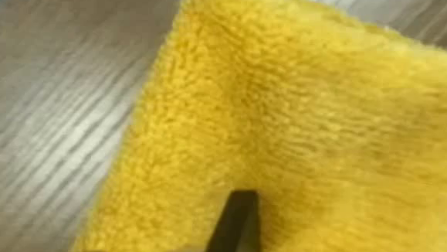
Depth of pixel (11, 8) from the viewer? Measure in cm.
18.0cm.

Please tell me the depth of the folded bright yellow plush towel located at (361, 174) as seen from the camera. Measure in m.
0.149m.

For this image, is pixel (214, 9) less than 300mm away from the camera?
Yes.

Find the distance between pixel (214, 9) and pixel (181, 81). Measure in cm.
2.1cm.

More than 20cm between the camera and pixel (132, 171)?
No.

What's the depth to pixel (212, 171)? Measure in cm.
15.6cm.

